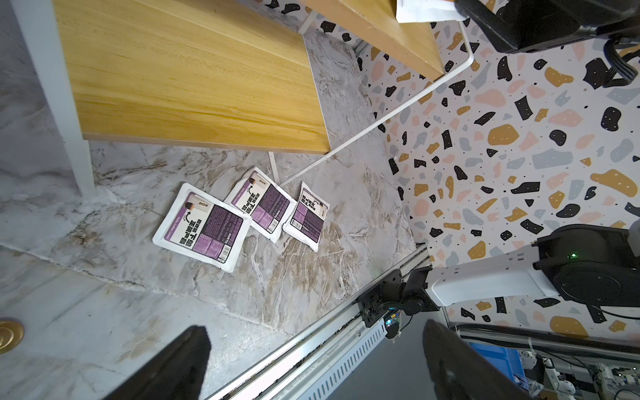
What distance is the surface at (x=66, y=33) from the camera at? Answer in inches.
7.2 inches
distance from the surface at (x=159, y=103) to the surface at (x=553, y=249)? Answer in inches.
21.3 inches
Say which is more distant from the camera: the surface at (x=496, y=137) or the surface at (x=222, y=88).
the surface at (x=496, y=137)
Estimate depth: the surface at (x=553, y=249). Answer in inches.
13.2 inches
Which of the surface at (x=553, y=120) or the surface at (x=159, y=103) is the shorter distance from the camera?
the surface at (x=159, y=103)
does the camera sit more than 4.4 inches from the surface at (x=125, y=14)
True or false?
true
